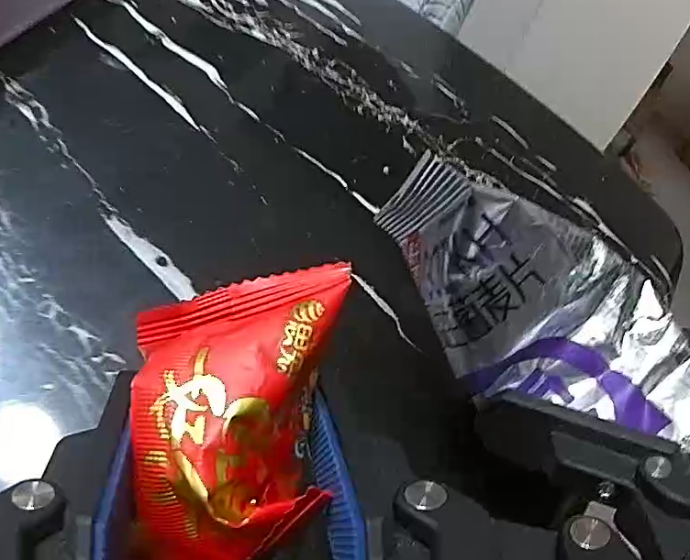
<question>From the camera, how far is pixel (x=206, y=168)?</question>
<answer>20.8 centimeters.</answer>
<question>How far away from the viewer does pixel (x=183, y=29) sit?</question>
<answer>25.7 centimeters.</answer>
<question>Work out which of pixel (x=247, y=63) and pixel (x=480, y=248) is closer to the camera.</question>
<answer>Pixel (x=480, y=248).</answer>
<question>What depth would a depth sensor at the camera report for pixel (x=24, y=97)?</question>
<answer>19.8 centimeters.</answer>
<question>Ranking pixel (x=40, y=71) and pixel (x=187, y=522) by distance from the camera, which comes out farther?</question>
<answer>Pixel (x=40, y=71).</answer>
